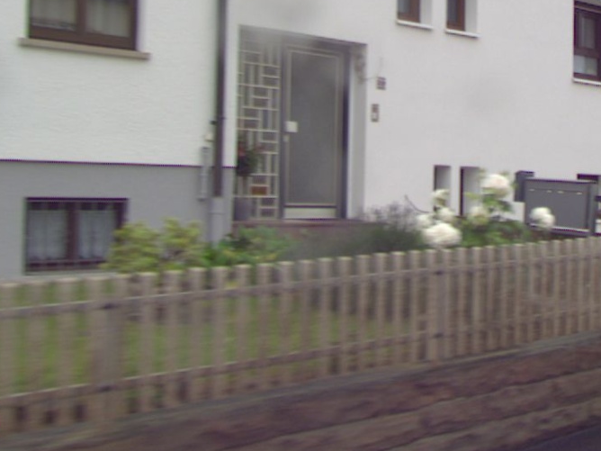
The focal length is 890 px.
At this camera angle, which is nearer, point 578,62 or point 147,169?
point 147,169

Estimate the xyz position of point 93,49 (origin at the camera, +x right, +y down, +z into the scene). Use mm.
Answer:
(-1939, -1609, 8599)

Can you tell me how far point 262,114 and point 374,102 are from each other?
146 centimetres

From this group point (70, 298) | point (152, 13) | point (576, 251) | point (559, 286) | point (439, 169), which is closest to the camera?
point (576, 251)

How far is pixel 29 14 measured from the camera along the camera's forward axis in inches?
340

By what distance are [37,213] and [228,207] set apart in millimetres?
2254

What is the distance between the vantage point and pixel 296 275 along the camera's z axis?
20.9ft

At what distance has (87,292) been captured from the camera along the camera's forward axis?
22.8 feet

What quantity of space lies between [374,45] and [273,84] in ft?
4.71

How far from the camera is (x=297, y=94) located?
429 inches

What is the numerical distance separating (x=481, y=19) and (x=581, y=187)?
4.18m

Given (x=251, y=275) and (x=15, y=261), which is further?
(x=15, y=261)

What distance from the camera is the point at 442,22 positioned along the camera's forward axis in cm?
1162

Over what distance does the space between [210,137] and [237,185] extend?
1179mm

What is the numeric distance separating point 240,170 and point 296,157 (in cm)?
112

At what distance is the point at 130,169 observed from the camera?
888 centimetres

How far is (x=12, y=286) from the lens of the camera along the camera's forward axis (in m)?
7.20

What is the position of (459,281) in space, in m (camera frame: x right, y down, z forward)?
(0.92, 0.31, 5.12)

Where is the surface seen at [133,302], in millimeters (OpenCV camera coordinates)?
(-1102, 495, 6184)

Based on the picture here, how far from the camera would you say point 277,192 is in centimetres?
1070

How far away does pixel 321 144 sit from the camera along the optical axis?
36.6 feet

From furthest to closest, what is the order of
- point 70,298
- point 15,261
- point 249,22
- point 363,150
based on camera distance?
point 363,150, point 249,22, point 15,261, point 70,298

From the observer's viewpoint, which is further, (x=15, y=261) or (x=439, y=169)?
(x=439, y=169)
